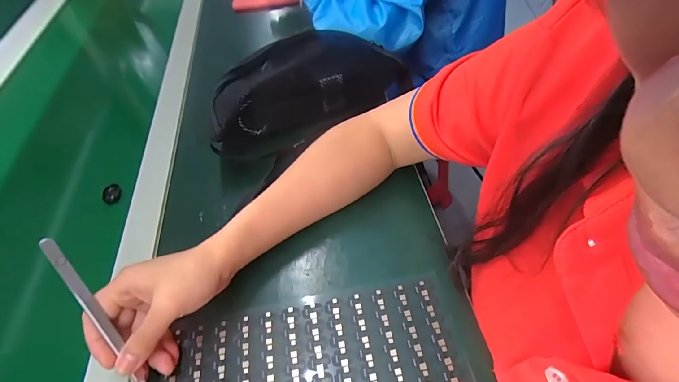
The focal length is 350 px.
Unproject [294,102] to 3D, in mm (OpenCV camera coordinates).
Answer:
(-57, -113, 454)

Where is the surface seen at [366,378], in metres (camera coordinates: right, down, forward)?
(0.022, 0.152, 0.288)

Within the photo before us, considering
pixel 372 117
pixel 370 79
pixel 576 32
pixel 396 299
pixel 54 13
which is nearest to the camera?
pixel 576 32

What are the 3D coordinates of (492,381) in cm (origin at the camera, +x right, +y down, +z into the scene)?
(12.0, 14.9, 27.7)

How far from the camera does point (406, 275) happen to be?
1.114 ft

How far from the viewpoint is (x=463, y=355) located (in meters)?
0.292

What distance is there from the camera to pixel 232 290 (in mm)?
346

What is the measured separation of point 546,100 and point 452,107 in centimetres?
8.0

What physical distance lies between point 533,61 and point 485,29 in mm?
609

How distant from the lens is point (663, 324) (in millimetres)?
164

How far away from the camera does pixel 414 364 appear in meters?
0.292

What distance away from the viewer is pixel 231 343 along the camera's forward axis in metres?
0.315

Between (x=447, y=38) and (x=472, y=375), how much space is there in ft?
2.084

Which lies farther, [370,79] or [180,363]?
[370,79]

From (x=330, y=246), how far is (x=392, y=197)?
0.299 feet

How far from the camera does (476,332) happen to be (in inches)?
11.82

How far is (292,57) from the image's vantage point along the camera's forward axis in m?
0.465

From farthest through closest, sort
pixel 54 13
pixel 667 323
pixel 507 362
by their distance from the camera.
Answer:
pixel 54 13, pixel 507 362, pixel 667 323

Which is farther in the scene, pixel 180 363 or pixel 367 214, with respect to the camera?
pixel 367 214

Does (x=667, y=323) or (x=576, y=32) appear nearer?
(x=667, y=323)

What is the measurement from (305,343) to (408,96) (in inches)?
10.40

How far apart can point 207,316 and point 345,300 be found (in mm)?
130

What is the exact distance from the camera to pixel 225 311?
334 mm
